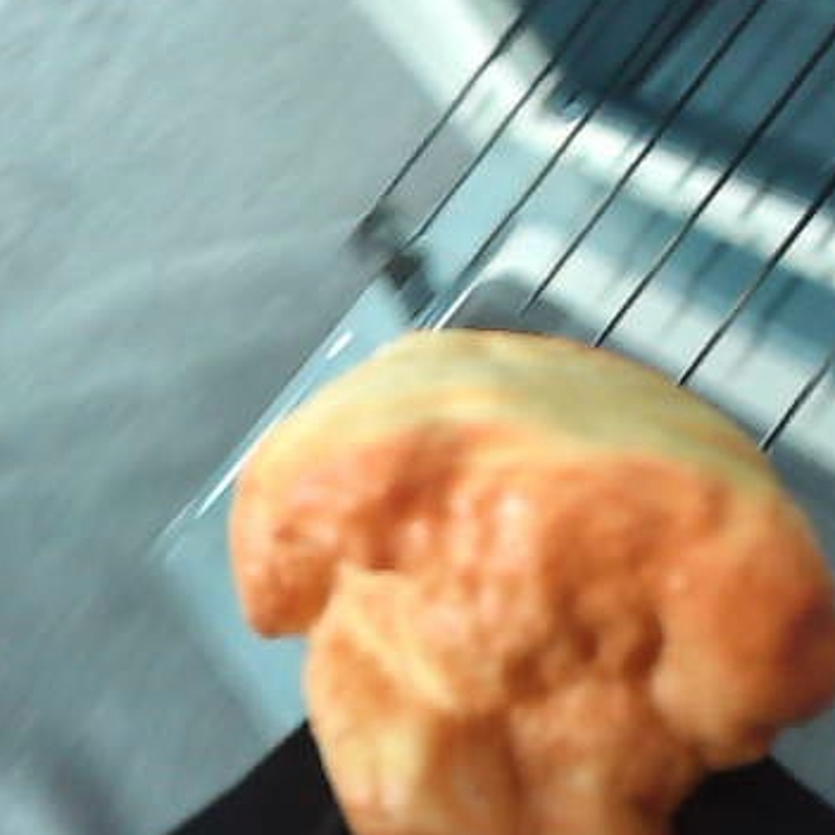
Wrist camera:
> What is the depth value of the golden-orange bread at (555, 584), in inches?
2.9 inches.
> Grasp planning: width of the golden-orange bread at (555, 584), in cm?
4.1 centimetres.
